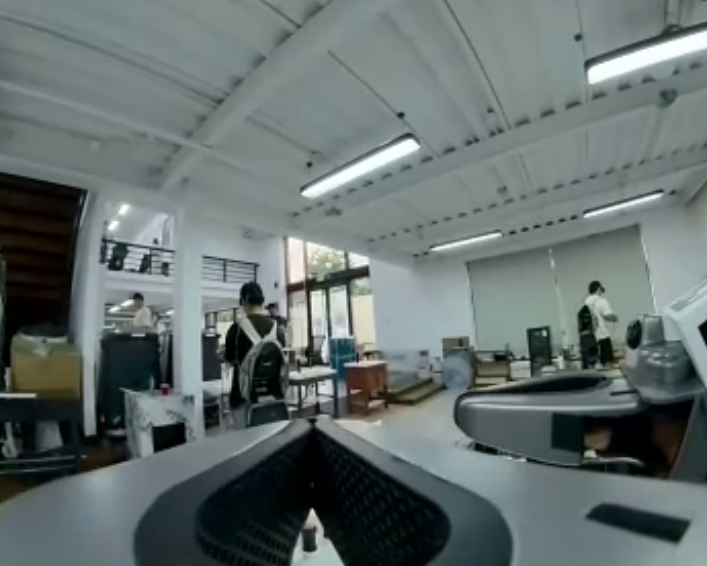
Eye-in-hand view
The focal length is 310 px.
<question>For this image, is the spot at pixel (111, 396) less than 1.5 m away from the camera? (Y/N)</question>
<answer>N</answer>
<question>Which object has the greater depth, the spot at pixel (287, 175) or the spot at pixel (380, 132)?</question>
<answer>the spot at pixel (287, 175)</answer>
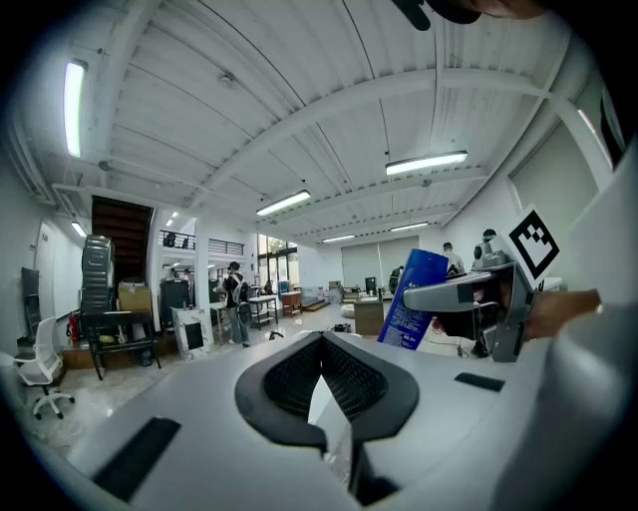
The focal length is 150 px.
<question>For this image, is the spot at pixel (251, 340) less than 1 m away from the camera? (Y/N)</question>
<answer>N</answer>
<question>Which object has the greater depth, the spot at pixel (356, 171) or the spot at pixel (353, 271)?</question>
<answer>the spot at pixel (353, 271)</answer>
